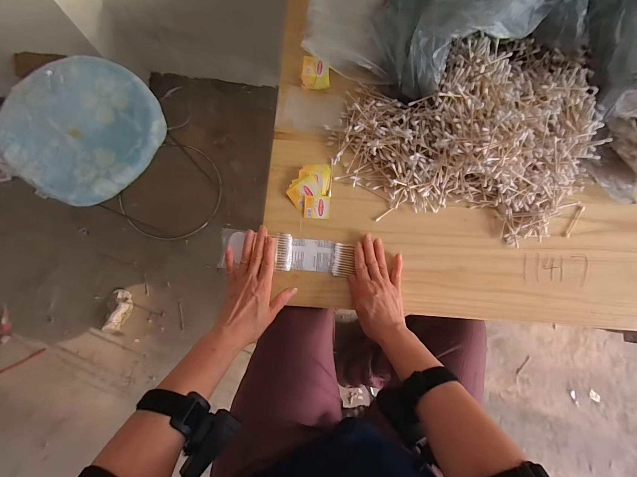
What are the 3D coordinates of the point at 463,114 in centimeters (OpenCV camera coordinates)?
(23.0, -19.7, 45.0)

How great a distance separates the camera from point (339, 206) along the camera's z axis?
49.3 cm

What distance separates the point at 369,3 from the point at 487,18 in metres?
0.210

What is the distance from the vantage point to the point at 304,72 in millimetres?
487

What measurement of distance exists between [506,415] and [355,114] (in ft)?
3.365

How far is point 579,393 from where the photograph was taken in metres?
0.921

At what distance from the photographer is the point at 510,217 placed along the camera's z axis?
492 millimetres

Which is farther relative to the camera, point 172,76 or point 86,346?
point 172,76

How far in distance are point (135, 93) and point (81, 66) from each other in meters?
0.114

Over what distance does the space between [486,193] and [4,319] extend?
4.401 ft

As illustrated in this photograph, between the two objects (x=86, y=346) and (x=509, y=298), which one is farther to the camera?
(x=86, y=346)

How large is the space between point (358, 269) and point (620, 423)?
1.139 meters

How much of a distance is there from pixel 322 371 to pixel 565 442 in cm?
99.2

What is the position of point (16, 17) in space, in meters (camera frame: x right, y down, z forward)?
(-0.999, -0.729, 0.937)

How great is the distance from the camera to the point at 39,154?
0.549 m

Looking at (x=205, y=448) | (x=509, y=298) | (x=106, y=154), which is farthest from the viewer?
(x=106, y=154)

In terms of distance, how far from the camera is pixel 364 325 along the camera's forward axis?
42.3 centimetres

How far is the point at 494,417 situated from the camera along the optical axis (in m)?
0.908

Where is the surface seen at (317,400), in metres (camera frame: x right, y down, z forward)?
(-0.001, 0.242, 0.424)

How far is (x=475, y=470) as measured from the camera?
10.11 inches

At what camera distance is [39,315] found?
0.869m

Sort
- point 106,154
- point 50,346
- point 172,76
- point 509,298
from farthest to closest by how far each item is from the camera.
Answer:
point 172,76 > point 50,346 > point 106,154 > point 509,298

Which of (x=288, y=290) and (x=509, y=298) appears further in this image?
(x=509, y=298)
